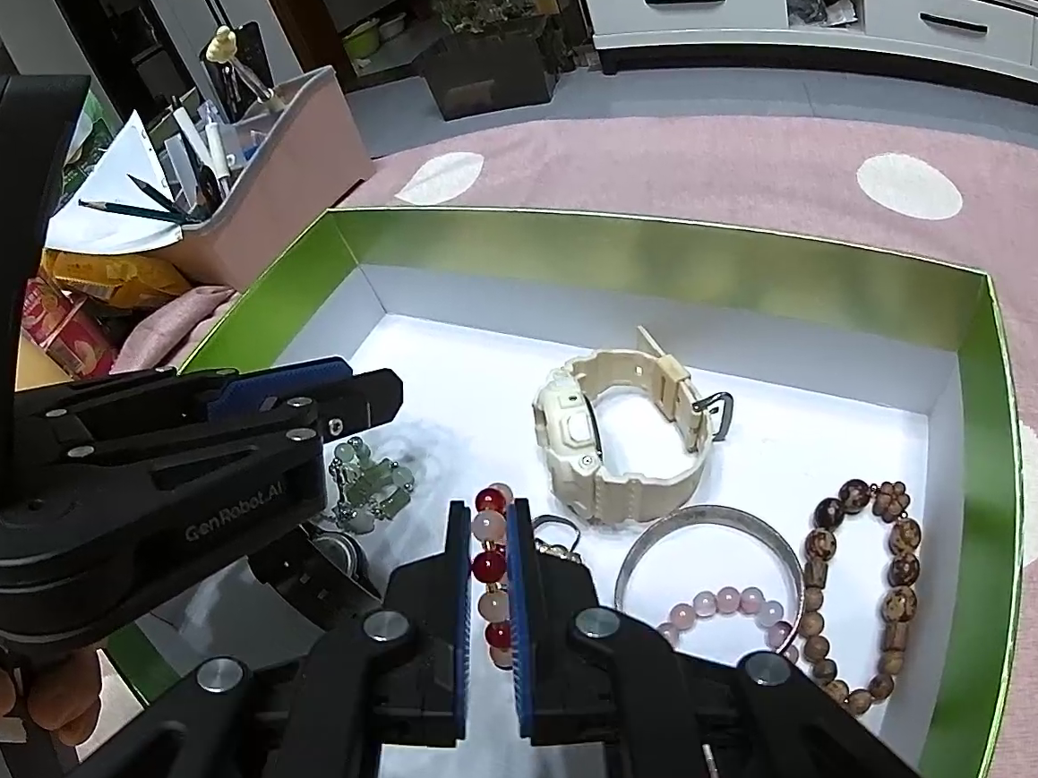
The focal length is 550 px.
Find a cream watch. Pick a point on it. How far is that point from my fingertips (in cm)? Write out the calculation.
Where the fingertips would meet: pixel (496, 528), depth ≈ 12.9 cm
Cream watch: pixel (567, 431), depth ≈ 16.7 cm
Forward = object depth - fingertip depth = 16.7 - 12.9 = 3.8 cm
Right of the fingertips ≈ 2.2 cm
Down from the fingertips ≈ -2.0 cm
Straight-line distance = sqrt(forward^2 + right^2 + down^2) = sqrt(3.8^2 + 2.2^2 + (-2.0)^2) = 4.8 cm
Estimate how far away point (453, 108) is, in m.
1.62
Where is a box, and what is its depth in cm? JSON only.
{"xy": [860, 363], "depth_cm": 16.6}
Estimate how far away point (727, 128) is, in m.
0.33
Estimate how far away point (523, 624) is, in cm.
8.1
